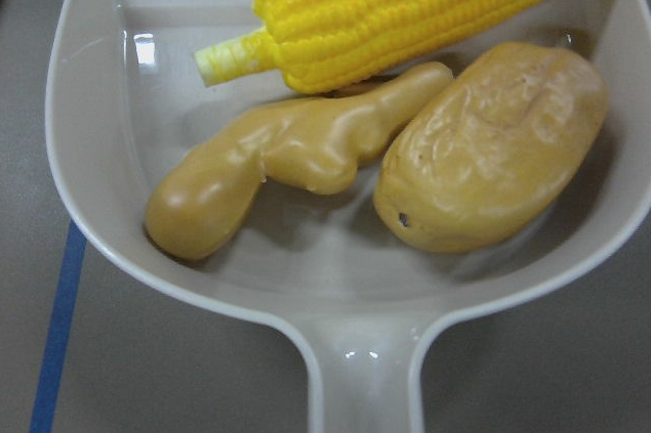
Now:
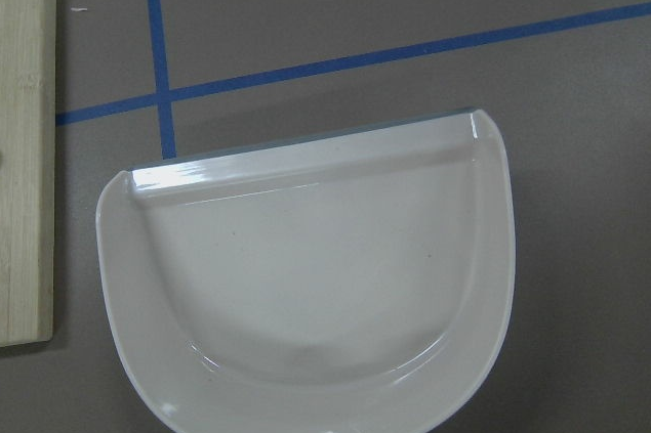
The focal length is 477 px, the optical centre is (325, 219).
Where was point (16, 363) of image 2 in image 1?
out of view
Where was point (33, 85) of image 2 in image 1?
out of view
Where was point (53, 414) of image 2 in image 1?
out of view
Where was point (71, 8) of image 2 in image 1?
out of view
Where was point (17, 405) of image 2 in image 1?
out of view
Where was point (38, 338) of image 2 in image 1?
out of view
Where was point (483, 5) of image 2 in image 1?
out of view
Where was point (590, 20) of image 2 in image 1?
out of view
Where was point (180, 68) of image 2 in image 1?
out of view
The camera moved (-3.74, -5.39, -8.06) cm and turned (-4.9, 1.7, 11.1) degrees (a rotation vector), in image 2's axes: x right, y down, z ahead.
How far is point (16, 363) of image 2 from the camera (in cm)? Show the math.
In image 1: out of view, so can't triangulate
Depth by eye ≈ 31.5 cm
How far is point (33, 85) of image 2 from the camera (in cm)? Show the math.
In image 1: out of view, so can't triangulate
Depth by eye ≈ 34.9 cm
